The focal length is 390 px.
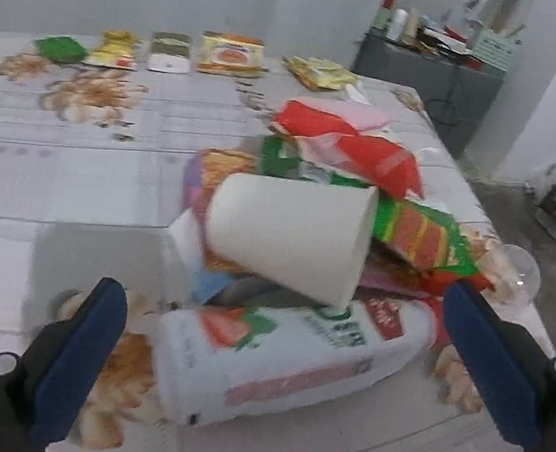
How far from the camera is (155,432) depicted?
0.198m

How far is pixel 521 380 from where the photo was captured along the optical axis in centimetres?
6.5

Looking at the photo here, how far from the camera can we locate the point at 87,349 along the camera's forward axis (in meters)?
0.086

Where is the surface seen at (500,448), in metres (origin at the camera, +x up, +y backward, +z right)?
(-0.176, -0.229, 0.166)

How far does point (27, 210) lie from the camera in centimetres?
27.2

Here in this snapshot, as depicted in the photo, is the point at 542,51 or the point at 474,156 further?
the point at 474,156

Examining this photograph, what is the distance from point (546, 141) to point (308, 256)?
5.440 feet

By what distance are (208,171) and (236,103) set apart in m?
0.184

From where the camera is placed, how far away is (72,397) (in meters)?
0.076

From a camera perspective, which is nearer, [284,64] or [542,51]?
[284,64]

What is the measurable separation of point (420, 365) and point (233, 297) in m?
0.152

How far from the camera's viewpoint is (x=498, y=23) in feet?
4.067

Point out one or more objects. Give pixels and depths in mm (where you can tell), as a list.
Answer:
- red cap [438, 321]
- clear plastic cup [513, 266]
- white paper cup [291, 243]: 202 mm
- flowered table [36, 180]: 294 mm

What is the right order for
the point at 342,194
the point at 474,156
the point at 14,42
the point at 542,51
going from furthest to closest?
the point at 474,156
the point at 542,51
the point at 14,42
the point at 342,194

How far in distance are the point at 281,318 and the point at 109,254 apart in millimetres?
145

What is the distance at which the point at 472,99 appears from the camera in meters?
1.241

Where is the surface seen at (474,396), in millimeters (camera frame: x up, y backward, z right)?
(-137, -258, 149)

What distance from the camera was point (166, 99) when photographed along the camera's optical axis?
43.0 centimetres
